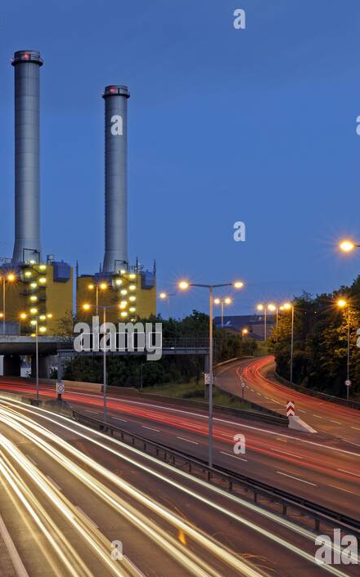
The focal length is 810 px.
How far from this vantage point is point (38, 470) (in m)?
39.8

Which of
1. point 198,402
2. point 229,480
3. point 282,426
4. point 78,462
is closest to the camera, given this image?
point 229,480

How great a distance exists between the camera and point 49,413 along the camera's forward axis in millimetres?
65342

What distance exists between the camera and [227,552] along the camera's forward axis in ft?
77.6

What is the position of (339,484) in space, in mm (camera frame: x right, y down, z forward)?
(7374, 9108, 37591)

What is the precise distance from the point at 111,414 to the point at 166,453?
21989 mm

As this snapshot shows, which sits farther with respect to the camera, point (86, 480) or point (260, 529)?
point (86, 480)

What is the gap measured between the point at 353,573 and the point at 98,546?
7.82 meters

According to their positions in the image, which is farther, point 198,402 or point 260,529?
point 198,402

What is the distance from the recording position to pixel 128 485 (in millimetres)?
35744

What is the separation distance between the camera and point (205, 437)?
54.2 metres

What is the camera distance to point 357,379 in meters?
78.0

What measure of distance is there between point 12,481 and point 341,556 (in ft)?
59.8

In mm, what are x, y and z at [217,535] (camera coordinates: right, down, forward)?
(1226, 8024, 25839)

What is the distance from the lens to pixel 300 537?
25839 mm

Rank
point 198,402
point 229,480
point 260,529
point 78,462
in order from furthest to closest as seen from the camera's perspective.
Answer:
1. point 198,402
2. point 78,462
3. point 229,480
4. point 260,529

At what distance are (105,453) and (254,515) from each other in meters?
17.9

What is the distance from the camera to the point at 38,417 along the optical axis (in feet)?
204

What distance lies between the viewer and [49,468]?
4035 cm

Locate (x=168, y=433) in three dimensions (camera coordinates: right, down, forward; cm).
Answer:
(-81, 1021, 5645)

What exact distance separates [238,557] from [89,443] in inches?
1089

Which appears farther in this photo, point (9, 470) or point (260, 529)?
point (9, 470)

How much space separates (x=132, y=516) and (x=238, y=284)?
15701 mm
